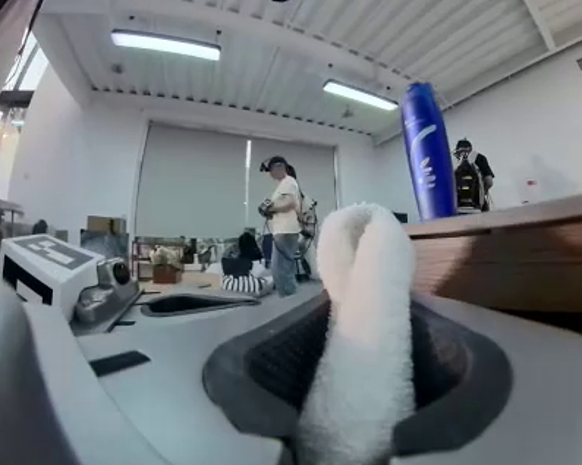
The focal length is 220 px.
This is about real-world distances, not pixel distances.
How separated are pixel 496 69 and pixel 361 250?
3889 mm

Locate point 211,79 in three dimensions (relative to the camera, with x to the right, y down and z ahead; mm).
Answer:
(-1329, -2169, 2897)

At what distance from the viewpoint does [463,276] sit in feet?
0.441

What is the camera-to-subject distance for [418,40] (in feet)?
5.529

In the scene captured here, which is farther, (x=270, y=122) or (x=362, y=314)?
(x=270, y=122)

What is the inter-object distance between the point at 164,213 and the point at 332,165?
11.005 feet

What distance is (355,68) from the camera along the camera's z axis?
218.8 cm

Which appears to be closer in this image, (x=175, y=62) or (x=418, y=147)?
(x=418, y=147)

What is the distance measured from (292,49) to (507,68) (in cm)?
302.0

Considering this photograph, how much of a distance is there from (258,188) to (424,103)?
166.27 inches

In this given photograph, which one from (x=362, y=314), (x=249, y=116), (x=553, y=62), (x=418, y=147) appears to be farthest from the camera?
(x=249, y=116)

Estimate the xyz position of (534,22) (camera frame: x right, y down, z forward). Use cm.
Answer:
(265.1, -232.1, 75.0)

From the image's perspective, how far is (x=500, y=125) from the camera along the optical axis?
1.962 metres

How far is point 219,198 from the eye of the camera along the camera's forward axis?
4112 millimetres

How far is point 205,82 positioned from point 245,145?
1389 mm

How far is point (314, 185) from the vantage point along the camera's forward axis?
453.7 cm

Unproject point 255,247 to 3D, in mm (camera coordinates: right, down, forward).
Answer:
(-606, 256, 4013)

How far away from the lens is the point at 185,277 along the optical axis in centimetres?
193.0

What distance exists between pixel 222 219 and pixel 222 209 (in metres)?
0.183

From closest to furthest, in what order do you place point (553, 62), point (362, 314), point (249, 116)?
point (362, 314), point (553, 62), point (249, 116)

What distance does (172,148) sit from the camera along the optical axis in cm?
374.5

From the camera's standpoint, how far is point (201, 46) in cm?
184.2
